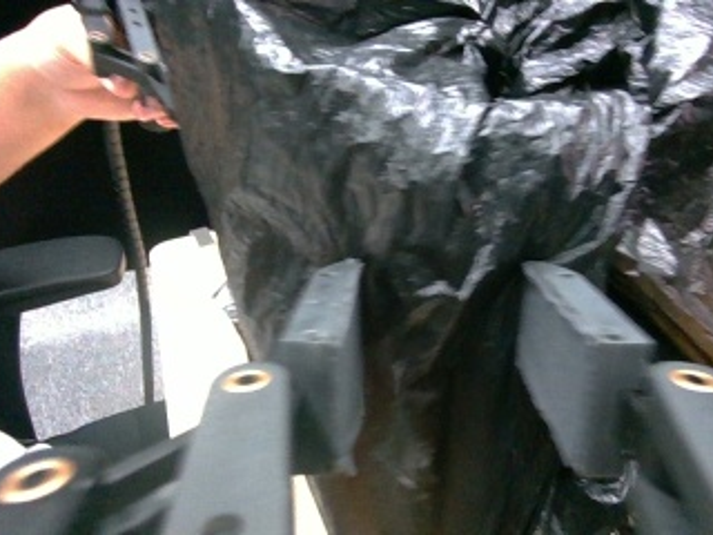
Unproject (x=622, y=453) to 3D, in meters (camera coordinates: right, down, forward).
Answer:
(0.041, 0.029, 0.071)

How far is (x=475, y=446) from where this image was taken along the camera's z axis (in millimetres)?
125

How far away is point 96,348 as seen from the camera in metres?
1.414

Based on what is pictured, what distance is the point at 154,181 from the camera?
132.5 centimetres

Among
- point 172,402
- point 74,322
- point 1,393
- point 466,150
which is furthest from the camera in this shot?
point 74,322

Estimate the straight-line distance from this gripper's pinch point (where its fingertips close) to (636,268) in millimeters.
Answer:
52

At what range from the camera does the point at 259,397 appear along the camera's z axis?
67 mm

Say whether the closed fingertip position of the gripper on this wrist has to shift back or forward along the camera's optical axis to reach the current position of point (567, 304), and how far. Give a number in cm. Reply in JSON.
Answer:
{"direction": "back", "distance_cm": 3.0}

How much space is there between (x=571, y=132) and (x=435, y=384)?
6.8cm

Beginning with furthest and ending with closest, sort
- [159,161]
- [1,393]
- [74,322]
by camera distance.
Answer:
[74,322] → [159,161] → [1,393]

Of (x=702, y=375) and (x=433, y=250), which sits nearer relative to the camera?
(x=702, y=375)

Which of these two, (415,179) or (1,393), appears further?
(1,393)

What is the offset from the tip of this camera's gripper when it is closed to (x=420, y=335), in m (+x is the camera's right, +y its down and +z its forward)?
(-0.004, 0.010, 0.004)

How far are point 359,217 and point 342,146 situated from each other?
18mm

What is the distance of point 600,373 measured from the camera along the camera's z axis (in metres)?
0.071

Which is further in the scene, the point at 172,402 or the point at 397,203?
the point at 172,402

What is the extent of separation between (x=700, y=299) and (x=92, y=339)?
1.578m

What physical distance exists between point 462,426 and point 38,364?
1.544 metres

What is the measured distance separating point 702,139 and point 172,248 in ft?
1.976

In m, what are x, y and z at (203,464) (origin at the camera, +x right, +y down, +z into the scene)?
(-0.017, 0.022, 0.056)

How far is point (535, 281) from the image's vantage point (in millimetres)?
91

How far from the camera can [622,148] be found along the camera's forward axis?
10.5cm

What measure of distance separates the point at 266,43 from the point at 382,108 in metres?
0.041

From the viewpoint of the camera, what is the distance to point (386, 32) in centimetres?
13.2

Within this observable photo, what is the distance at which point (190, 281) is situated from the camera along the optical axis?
569mm

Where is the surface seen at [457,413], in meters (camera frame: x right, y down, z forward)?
(0.026, 0.038, 0.123)

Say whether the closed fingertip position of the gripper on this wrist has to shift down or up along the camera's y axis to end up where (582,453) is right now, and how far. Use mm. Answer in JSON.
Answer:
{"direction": "down", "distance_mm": 23}
